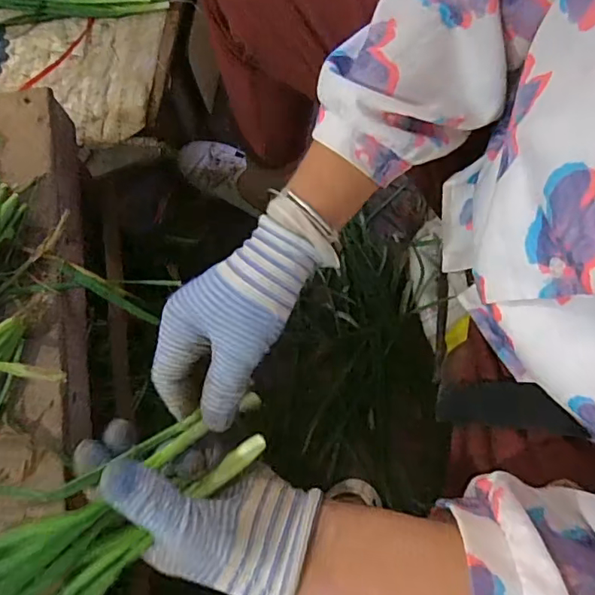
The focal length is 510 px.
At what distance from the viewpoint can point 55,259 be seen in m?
0.41

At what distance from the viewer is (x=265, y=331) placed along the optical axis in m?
0.32

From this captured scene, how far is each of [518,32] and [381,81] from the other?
8.3 cm

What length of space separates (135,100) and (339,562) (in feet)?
1.63

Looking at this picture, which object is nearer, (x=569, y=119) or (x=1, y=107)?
(x=569, y=119)

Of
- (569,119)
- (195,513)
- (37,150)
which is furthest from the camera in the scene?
(37,150)

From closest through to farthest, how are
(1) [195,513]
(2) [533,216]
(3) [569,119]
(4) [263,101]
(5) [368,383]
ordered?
(3) [569,119] < (2) [533,216] < (1) [195,513] < (4) [263,101] < (5) [368,383]

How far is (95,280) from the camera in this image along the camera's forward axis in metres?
0.43

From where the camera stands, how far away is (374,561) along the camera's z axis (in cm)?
31.4

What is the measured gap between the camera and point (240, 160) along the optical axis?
781 millimetres

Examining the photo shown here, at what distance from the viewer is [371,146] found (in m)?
0.31

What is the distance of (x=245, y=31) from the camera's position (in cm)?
43.4

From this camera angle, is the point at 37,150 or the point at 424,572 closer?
the point at 424,572

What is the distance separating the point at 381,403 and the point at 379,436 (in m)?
0.04

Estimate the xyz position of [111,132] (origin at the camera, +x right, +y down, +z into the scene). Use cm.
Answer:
(-22.0, -19.5, 56.0)

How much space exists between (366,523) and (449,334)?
46.1 centimetres

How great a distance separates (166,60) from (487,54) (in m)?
0.43

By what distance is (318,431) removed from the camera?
2.517 feet

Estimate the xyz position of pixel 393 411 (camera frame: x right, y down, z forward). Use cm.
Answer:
(13.4, 15.2, 77.0)

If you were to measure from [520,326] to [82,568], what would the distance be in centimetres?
28.2

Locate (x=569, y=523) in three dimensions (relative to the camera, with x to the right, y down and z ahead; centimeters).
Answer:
(15.9, 12.9, 34.1)

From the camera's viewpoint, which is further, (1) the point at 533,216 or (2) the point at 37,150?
(2) the point at 37,150

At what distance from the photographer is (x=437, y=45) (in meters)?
0.30
